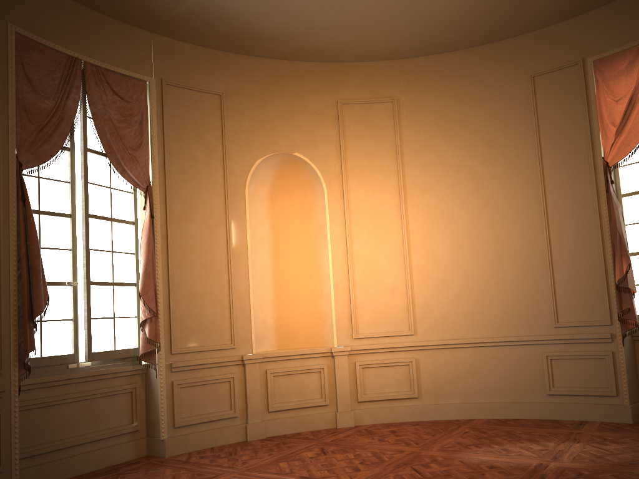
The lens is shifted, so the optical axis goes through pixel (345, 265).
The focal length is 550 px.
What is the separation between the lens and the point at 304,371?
6144mm

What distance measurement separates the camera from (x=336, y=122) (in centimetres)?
656

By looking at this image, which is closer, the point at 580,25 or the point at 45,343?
the point at 45,343

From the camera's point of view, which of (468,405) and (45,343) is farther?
(468,405)

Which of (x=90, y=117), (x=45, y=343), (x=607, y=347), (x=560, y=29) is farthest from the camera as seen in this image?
(x=560, y=29)

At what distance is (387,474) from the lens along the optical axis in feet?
14.0

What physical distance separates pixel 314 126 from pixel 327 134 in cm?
18

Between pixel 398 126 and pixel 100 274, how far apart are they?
3.67 m

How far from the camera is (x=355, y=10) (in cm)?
553

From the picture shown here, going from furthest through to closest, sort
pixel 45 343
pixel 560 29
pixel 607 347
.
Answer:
pixel 560 29
pixel 607 347
pixel 45 343

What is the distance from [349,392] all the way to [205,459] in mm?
1781

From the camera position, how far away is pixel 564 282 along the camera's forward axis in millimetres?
5891

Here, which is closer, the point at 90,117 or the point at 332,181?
the point at 90,117

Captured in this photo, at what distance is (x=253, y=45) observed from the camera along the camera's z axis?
6.10 meters

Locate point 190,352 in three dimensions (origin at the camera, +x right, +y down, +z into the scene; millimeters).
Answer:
(-1559, 885, 5586)

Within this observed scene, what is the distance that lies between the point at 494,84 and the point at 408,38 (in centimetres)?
112

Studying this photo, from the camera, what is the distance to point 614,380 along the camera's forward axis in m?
5.55

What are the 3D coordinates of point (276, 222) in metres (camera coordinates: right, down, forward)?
(-0.83, -0.52, 6.70)

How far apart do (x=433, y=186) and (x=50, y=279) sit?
410 cm

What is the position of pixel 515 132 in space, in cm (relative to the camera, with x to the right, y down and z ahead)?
(191, -149, 622)

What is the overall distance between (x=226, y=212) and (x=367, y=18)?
2.50m

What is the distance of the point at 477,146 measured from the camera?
6377 millimetres

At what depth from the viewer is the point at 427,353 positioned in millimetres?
6324
